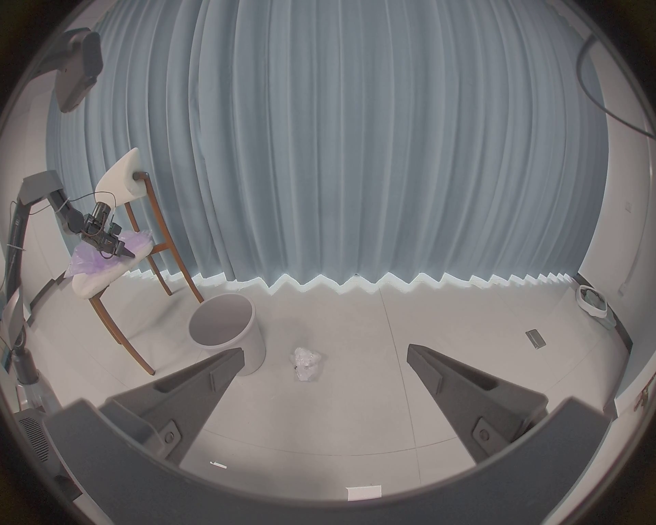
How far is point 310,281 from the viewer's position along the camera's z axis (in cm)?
95.1

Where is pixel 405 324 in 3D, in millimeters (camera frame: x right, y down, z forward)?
(329, 258, 680)

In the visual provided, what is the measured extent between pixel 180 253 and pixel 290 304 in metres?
0.74

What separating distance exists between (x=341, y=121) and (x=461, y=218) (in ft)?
2.20

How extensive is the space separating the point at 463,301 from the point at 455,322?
0.17 meters

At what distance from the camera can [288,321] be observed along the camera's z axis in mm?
736

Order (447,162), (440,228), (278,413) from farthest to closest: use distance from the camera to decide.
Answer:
(440,228) → (447,162) → (278,413)

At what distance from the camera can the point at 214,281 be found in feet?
3.14

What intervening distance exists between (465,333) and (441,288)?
289 mm

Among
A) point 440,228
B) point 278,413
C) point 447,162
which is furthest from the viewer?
point 440,228

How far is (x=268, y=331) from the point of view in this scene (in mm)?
691

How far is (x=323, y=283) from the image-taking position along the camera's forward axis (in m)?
0.93

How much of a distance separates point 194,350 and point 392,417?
2.546 feet

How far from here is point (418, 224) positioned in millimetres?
730

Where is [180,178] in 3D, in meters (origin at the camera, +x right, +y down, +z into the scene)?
(-0.693, -0.396, 0.633)

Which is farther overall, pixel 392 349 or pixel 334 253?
pixel 334 253

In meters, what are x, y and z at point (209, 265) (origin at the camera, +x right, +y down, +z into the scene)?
(-0.712, 0.017, 0.950)

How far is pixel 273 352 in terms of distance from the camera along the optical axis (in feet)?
2.00

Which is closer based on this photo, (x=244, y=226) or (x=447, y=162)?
(x=447, y=162)

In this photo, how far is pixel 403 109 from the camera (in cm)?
48.6

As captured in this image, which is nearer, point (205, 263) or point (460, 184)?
point (460, 184)

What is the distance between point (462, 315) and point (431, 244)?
371 mm

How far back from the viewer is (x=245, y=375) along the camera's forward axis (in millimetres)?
520
